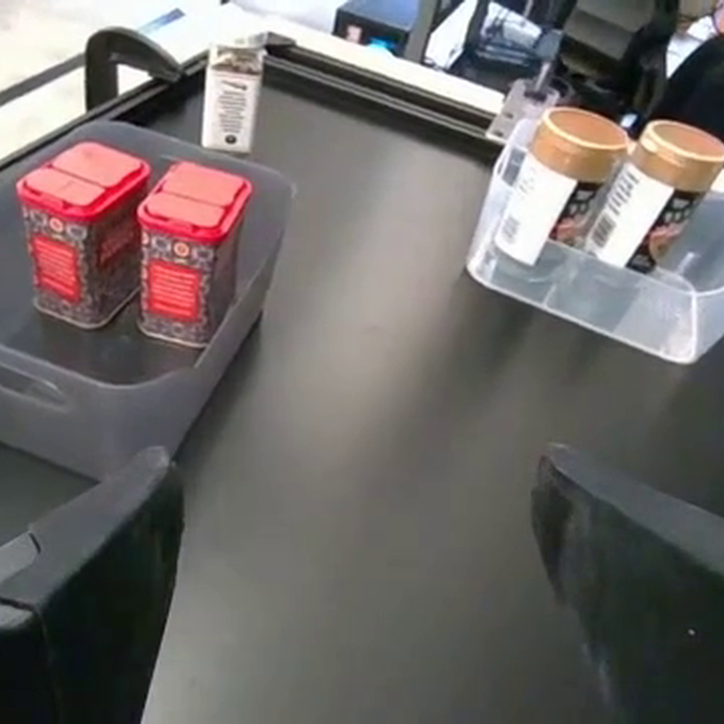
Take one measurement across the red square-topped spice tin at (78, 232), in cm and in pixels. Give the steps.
True span ≈ 10.3 cm
Endpoints: (70, 321), (87, 143)
Span in the image = √((87 - 70)² + (321 - 143)²) = 179 px
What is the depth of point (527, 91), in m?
0.759
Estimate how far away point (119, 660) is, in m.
0.077
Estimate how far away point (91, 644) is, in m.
0.069
